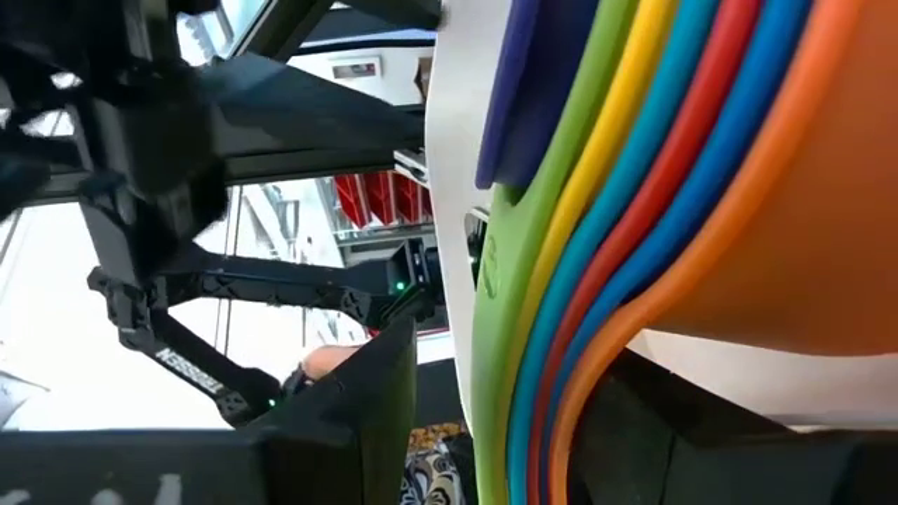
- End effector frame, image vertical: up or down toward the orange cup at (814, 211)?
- up
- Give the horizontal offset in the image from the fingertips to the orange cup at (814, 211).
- right: 0.041 meters
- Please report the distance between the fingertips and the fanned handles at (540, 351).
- 0.024 meters
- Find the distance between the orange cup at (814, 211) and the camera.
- 0.063 meters
